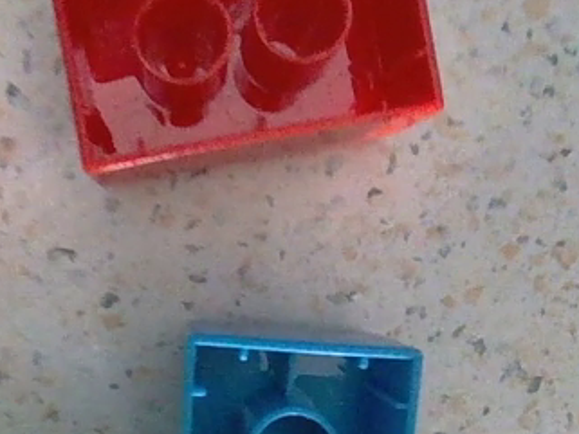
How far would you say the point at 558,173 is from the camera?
12.4 centimetres

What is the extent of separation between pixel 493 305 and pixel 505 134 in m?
0.028

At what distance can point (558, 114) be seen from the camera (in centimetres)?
12.4

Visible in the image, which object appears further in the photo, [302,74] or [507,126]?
[507,126]

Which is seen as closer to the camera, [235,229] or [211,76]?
[211,76]

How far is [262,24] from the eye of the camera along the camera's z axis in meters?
0.100

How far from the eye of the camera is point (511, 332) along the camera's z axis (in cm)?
12.2

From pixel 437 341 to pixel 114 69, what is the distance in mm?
69

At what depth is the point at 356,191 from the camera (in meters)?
0.118

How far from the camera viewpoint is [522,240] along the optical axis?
12.3 centimetres

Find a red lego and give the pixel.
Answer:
(238, 18)

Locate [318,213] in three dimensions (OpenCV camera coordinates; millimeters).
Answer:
(4, 0, 117)

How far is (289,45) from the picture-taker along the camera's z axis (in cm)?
10.9

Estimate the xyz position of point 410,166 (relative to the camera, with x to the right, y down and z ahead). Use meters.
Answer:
(0.019, -0.008, 0.120)

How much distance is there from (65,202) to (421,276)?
59mm

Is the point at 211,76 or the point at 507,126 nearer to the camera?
the point at 211,76

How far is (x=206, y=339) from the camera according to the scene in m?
0.093

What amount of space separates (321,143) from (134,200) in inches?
1.22
